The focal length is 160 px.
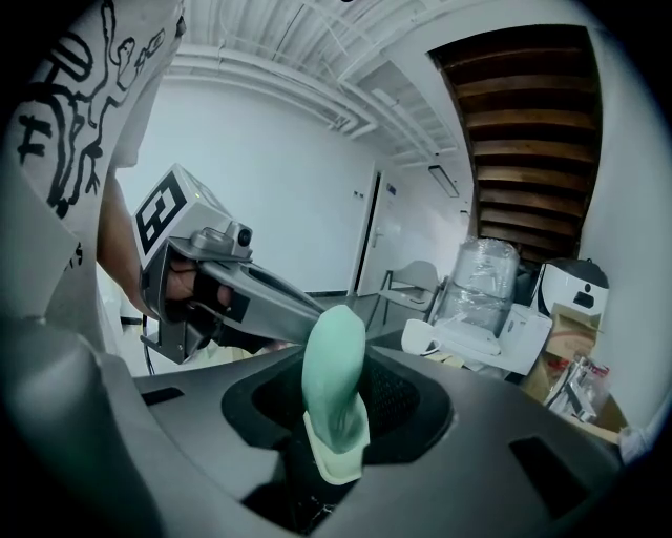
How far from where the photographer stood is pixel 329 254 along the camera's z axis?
2.109 m

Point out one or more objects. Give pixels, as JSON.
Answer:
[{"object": "soap", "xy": [333, 368]}]

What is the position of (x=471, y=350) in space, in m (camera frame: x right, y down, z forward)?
(0.740, 0.454, 0.652)

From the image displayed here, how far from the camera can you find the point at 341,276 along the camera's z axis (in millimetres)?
2319

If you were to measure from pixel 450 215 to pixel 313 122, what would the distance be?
406.1 cm

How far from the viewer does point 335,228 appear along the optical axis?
205.0 cm

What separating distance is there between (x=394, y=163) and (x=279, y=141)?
1838 millimetres

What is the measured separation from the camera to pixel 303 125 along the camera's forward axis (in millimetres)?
1438

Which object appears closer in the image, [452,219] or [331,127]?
[331,127]

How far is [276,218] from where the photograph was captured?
1.623m

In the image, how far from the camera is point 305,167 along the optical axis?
1.616 m

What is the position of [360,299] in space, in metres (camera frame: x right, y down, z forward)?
(0.377, 0.513, 2.453)

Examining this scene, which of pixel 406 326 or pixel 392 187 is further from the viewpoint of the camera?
pixel 392 187

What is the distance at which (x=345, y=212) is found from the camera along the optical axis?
207.2cm

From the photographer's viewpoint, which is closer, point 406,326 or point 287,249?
point 406,326

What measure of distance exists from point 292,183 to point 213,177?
0.815m

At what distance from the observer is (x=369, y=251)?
2.430 meters

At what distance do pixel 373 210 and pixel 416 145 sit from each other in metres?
1.120
